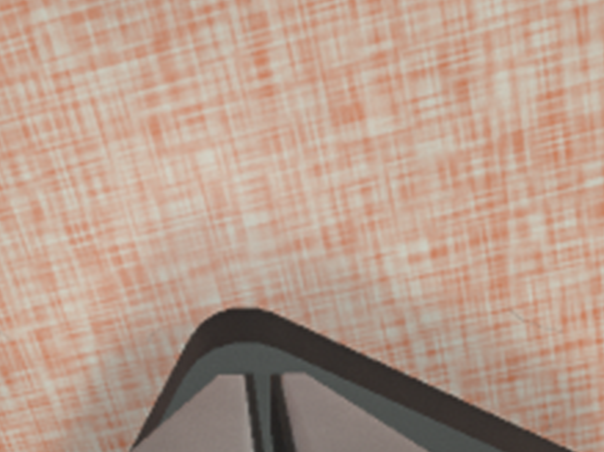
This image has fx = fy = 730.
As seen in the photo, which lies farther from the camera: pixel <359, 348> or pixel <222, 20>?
Pixel <359, 348>.
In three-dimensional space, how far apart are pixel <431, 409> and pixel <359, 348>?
2.3 cm.
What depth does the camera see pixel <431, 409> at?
18.1 cm.
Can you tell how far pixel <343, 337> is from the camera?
19.1 cm.
